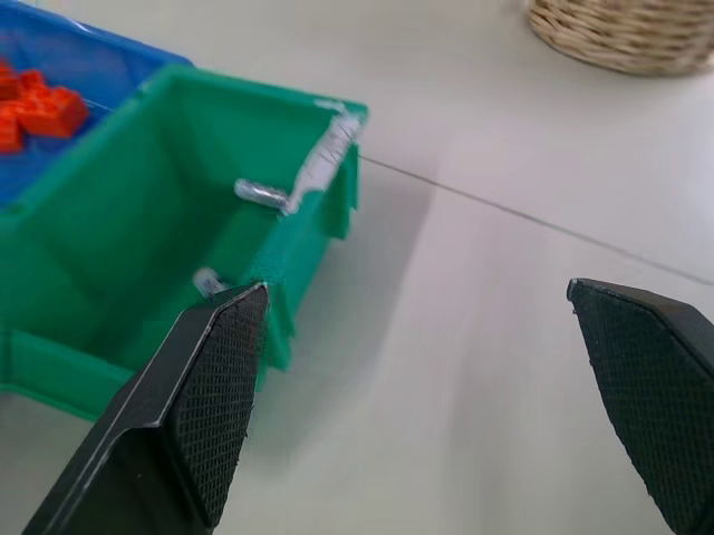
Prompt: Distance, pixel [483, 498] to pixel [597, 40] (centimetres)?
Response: About 36.6 centimetres.

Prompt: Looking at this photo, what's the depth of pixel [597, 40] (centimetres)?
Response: About 35.9 centimetres.

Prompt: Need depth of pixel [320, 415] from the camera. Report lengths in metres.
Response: About 0.198 metres.

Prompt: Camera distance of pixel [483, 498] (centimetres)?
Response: About 17.8 centimetres.

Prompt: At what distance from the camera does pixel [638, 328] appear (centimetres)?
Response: About 7.7 centimetres.

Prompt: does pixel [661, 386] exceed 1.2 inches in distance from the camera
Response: Yes.

